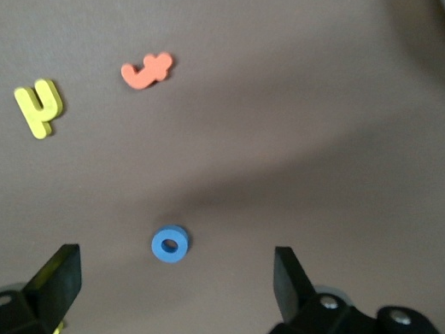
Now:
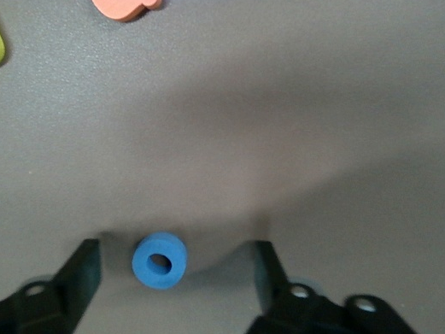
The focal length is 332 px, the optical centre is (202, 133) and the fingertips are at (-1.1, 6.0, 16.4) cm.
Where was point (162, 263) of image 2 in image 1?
[171, 245]
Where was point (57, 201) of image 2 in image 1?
[99, 205]
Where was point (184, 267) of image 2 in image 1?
[187, 248]
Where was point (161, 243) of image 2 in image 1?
[171, 232]
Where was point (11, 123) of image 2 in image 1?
[66, 154]
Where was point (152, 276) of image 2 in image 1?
[164, 253]
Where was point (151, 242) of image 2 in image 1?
[164, 231]
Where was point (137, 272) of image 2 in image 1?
[155, 251]
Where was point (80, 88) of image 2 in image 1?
[113, 130]
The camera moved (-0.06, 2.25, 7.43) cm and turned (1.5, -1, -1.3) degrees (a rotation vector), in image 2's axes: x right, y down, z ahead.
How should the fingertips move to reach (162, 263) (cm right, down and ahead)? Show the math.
Same point in image 1: (171, 245)
Lens distortion: small, but the point shifts too little to triangulate reliably
Estimated depth ≈ 15.4 cm
Right of the camera = (x - centre x) × depth / focal length = (162 - 202) × 15.4 / 332 = -1.9 cm
Down from the camera = (y - centre y) × depth / focal length = (263 - 133) × 15.4 / 332 = 6.0 cm
From the fingertips = (right, down, depth) - fingertips = (-1.9, 6.0, 15.4) - (-1.1, 6.0, 16.4) = (-0.8, 0.0, -1.0) cm
Between the fingers? yes
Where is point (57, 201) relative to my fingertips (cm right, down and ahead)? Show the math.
Same point in image 1: (99, 205)
Lens distortion: small
Without the rotation = (99, 205) rotated by (-1.5, 1, 1.3) degrees = (103, 211)
Parallax in x = 103 - 57 = 46 px
Pixels from centre = 103 - 202 = -99 px
Depth = (focal length × move right - pixels from centre × move ahead) / parallax = (332 × (-0.06) - (-99) × 7.43) / 46 = (-19.92 - (-735.57)) / 46 = 715.65 / 46 = 15.6 cm
Right of the camera = (x - centre x) × depth / focal length = (57 - 202) × 15.6 / 332 = -6.8 cm
Down from the camera = (y - centre y) × depth / focal length = (201 - 133) × 15.6 / 332 = 3.2 cm
From the fingertips = (right, down, depth) - fingertips = (-6.8, 3.2, 15.6) - (-1.1, 6.0, 16.4) = (-5.7, -2.8, -0.8) cm
Between the fingers? no
